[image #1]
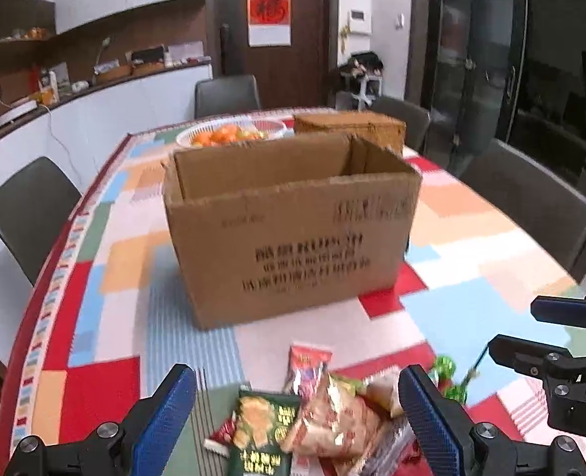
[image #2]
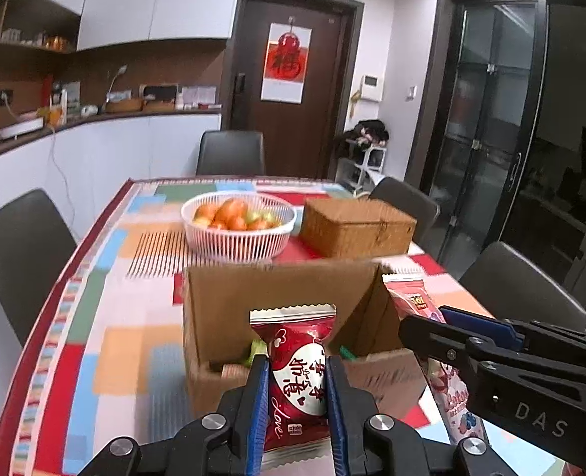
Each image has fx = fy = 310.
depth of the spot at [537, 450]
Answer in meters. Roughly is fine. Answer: 0.25m.
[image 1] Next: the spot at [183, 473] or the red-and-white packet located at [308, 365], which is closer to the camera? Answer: The spot at [183, 473] is closer to the camera.
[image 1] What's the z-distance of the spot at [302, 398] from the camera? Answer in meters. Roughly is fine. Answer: Approximately 0.23m.
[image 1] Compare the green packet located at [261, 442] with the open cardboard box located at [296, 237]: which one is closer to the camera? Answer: The green packet, by the look of it.
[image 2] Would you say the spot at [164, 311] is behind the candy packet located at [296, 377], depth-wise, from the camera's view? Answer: yes
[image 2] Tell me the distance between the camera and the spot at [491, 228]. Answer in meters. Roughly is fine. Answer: It's 1.44m away.
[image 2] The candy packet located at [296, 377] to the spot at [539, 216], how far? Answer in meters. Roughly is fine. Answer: About 2.76m apart.
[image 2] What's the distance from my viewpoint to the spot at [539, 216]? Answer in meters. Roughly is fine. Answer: Somewhere near 1.95m.
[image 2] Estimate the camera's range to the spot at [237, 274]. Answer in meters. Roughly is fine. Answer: Close to 0.32m.
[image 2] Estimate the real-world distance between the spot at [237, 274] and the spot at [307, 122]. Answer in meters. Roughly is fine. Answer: Approximately 2.40m.
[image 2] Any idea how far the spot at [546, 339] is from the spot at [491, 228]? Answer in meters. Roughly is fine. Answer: I get 1.62m.
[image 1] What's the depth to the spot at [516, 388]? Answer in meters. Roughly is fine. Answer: The spot at [516, 388] sits about 0.23m away.
